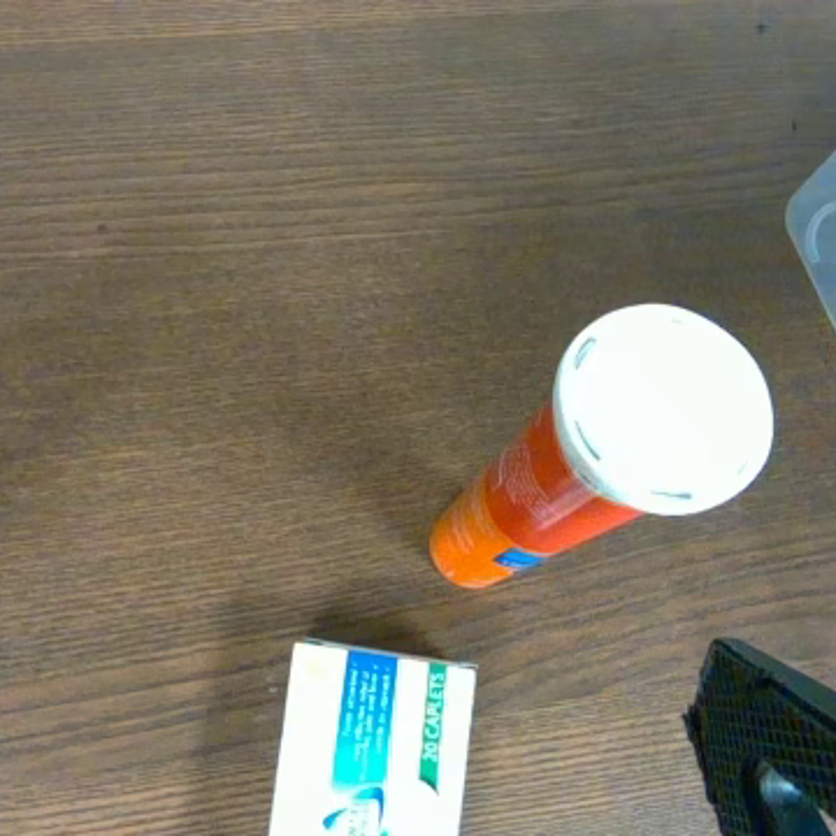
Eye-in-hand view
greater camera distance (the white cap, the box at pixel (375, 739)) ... The box.
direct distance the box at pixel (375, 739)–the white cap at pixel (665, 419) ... 5 inches.
